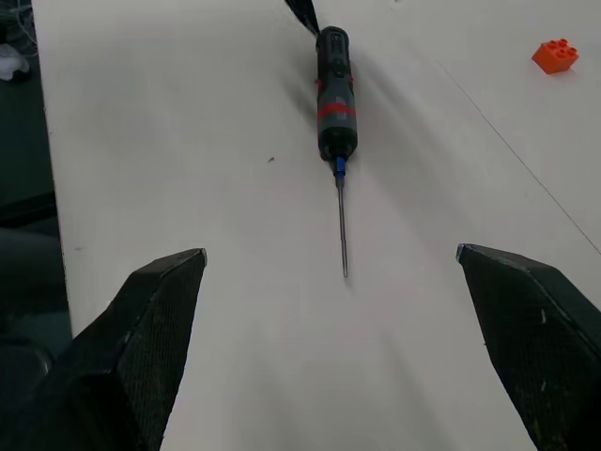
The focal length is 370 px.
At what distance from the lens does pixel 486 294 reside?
8.8 cm

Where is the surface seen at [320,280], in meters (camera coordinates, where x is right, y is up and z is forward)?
(0.018, -0.039, 0.268)

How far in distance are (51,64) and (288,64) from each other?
223 mm

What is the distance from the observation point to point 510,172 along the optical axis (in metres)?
0.349

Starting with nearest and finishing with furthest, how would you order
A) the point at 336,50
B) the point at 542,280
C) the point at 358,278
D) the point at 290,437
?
the point at 542,280, the point at 290,437, the point at 358,278, the point at 336,50

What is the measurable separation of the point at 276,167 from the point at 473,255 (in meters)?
0.231

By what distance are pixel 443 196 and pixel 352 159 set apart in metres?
0.085

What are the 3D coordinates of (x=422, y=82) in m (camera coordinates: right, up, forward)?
(0.134, 0.153, 0.392)

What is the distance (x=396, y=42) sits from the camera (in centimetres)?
41.6

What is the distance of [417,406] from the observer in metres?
0.224

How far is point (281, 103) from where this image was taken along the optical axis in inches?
13.58

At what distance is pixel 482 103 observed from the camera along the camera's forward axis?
391mm

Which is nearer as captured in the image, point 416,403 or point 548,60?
point 416,403

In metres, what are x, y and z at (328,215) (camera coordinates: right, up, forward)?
(0.026, 0.008, 0.295)

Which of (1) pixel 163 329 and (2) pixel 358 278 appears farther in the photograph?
(2) pixel 358 278

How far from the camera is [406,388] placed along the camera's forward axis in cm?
23.1

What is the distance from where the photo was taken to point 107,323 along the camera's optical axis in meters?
0.063

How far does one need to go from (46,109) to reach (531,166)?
44.7cm

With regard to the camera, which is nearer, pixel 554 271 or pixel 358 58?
pixel 554 271

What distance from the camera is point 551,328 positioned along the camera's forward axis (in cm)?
6.5

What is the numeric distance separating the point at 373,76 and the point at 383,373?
0.948 feet

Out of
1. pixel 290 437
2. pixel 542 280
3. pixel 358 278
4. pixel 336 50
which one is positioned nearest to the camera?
pixel 542 280

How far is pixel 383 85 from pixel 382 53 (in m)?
0.052
